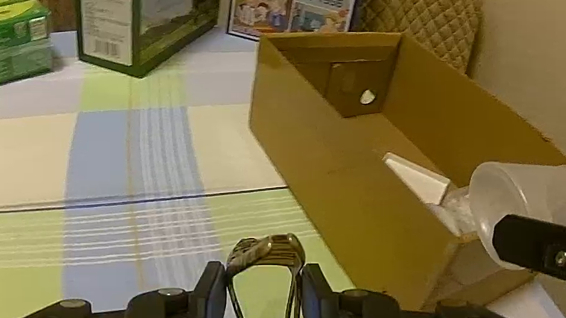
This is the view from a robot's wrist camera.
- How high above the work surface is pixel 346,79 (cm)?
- 6.7 cm
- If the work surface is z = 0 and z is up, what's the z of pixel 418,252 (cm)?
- 10.0 cm
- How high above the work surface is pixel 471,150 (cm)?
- 5.9 cm
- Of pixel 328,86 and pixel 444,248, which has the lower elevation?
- pixel 328,86
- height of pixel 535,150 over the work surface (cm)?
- 11.7 cm
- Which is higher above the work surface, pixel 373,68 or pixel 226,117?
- pixel 373,68
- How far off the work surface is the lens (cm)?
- 31.4 cm
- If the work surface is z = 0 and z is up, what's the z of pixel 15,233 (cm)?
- 0.0 cm
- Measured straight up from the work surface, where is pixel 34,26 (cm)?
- 8.2 cm
